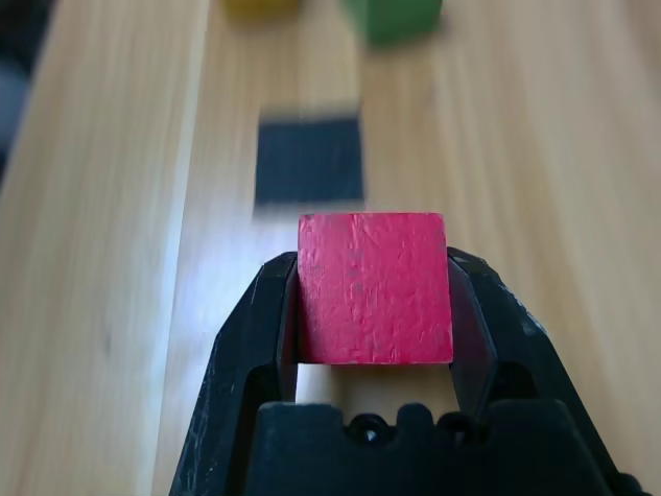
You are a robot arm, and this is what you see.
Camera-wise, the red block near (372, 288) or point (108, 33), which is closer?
red block near (372, 288)
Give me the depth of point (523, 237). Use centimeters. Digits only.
16.8
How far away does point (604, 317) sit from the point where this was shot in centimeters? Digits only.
15.4
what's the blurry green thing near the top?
a green block
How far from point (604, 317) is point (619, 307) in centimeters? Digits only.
0.8
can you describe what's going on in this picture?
a black gripper is holding a pinkish-red block above a light wooden surface, with a dark square and blurry green and yellow objects further back.
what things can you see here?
red block, green block, yellow object, dark square, black gripper, wooden surface
